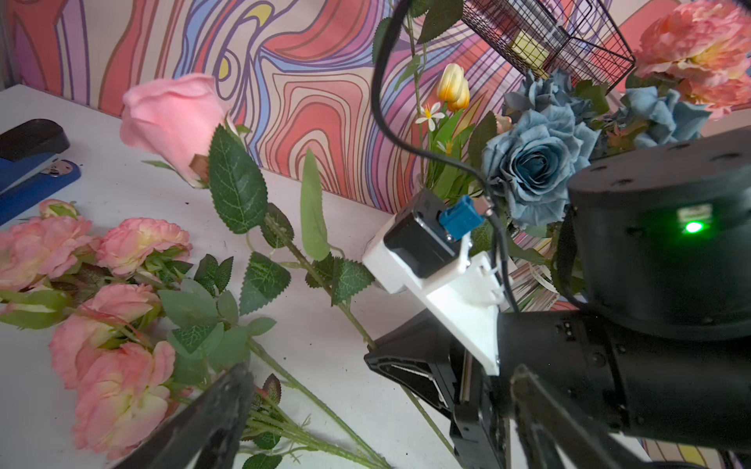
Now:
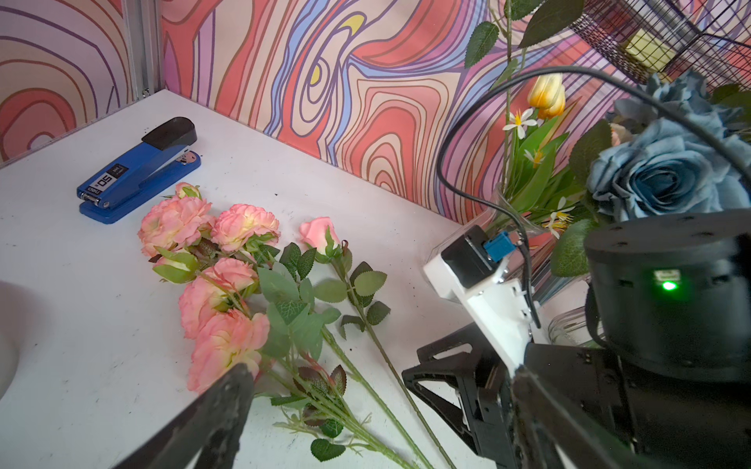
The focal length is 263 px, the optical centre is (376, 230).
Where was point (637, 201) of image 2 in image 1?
[519, 182]
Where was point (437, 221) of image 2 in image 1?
[372, 214]
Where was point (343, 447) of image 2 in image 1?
[280, 456]
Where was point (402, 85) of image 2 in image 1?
[321, 79]
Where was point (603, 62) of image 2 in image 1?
[501, 60]
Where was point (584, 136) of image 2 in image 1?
[478, 127]
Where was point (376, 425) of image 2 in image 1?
[317, 424]
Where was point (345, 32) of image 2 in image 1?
[252, 22]
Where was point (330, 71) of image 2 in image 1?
[240, 64]
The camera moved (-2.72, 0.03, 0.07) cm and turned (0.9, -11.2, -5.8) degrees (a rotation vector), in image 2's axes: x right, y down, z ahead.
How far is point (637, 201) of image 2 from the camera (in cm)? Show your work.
In image 1: (519, 182)
Lens distortion: small
Without the rotation = (519, 182) rotated by (-0.9, 11.2, 5.8) degrees = (599, 199)
Shift in x = 599 − 637 = -38 px
Pixels from centre = 599 − 376 = 223 px
Depth = (focal length × move right − pixels from centre × move ahead) ÷ shift = (263 × (-2.72) − 223 × 0.07) ÷ (-38) = (-715.36 − 15.61) ÷ (-38) = -730.97 ÷ (-38) = 19.2 cm
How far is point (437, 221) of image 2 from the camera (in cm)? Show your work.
In image 1: (372, 214)
Lens distortion: small
Without the rotation = (372, 214) rotated by (-0.9, 11.2, 5.8) degrees = (425, 220)
Shift in x = 425 − 437 = -12 px
Pixels from centre = 425 − 376 = 49 px
Depth = (focal length × move right − pixels from centre × move ahead) ÷ shift = (263 × (-2.72) − 49 × 0.07) ÷ (-12) = (-715.36 − 3.43) ÷ (-12) = -718.79 ÷ (-12) = 59.9 cm
